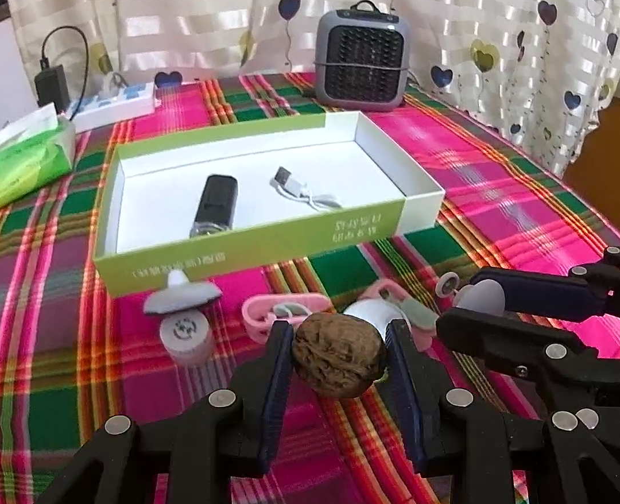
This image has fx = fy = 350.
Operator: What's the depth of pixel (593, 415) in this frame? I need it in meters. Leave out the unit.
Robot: 0.059
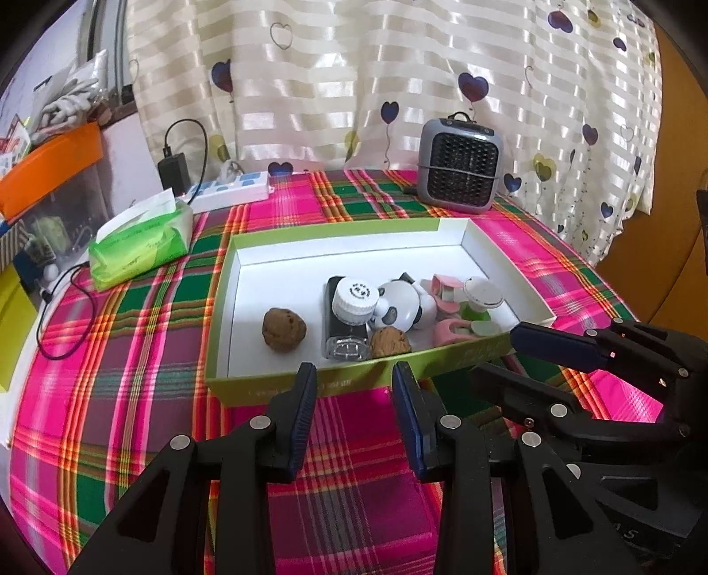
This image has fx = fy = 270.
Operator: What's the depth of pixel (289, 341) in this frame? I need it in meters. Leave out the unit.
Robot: 0.166
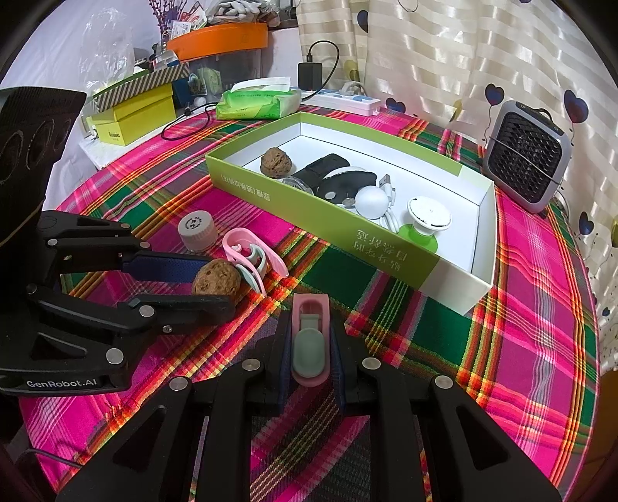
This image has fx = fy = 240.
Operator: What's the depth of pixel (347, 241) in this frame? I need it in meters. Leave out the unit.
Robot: 0.152
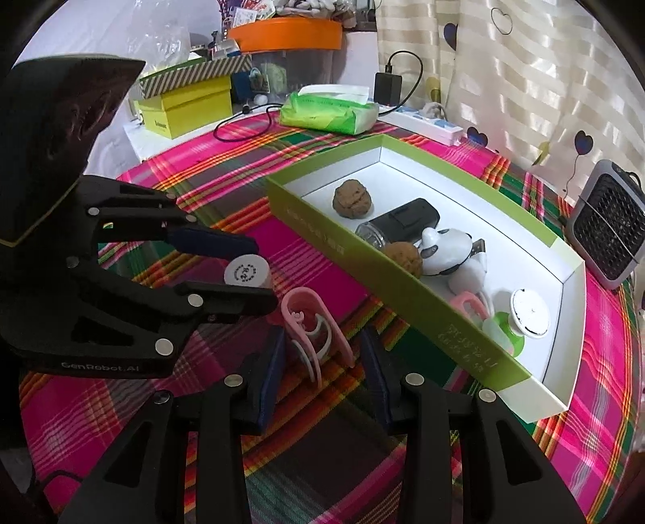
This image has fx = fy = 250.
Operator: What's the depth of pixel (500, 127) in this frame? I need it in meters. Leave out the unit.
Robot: 0.304
